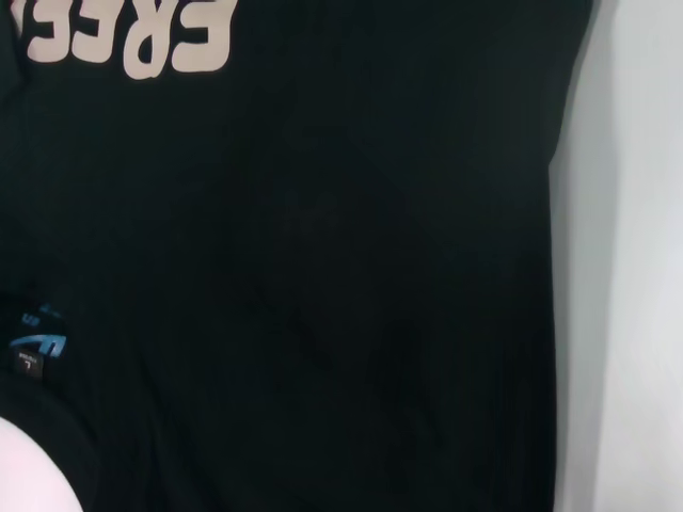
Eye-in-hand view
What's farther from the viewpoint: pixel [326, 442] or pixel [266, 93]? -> pixel [266, 93]
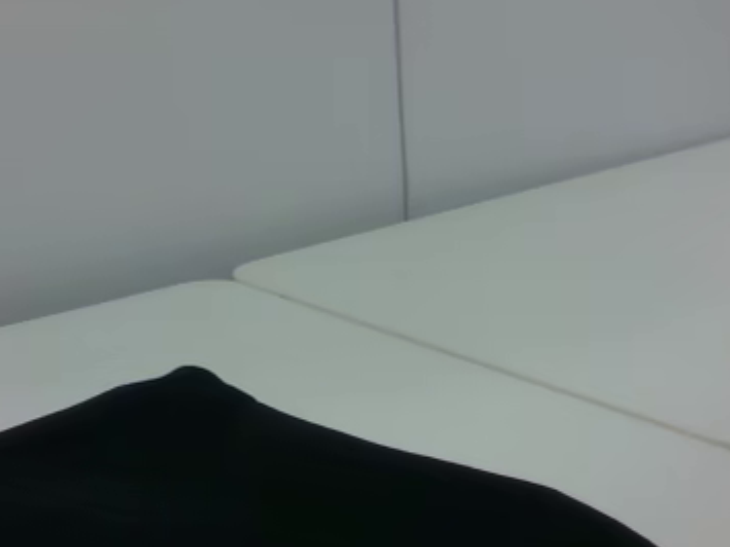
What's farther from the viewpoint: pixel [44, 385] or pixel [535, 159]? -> pixel [535, 159]
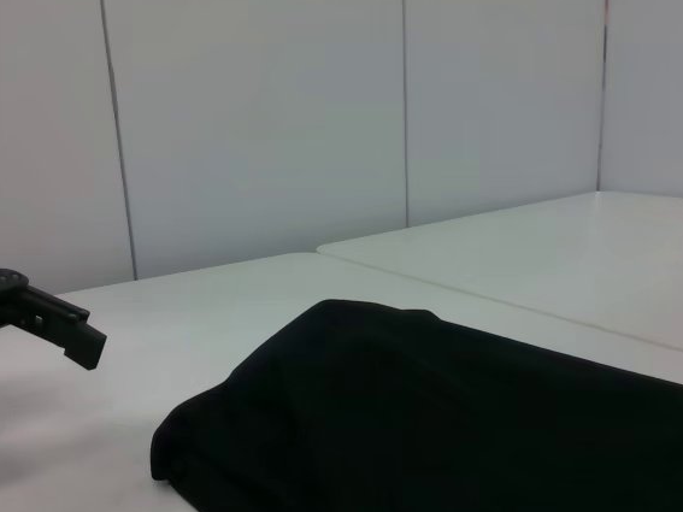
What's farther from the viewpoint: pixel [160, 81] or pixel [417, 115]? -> pixel [417, 115]
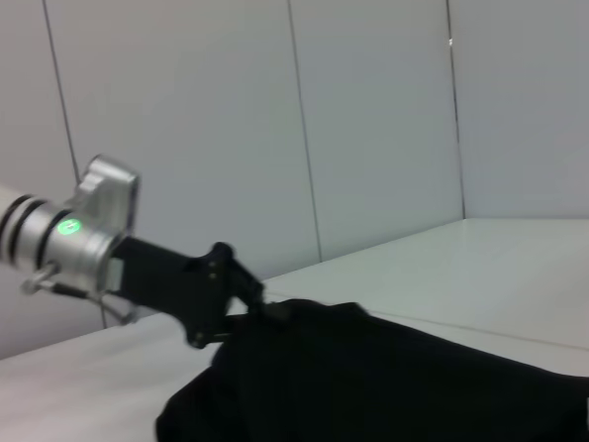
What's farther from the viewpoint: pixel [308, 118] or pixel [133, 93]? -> pixel [308, 118]
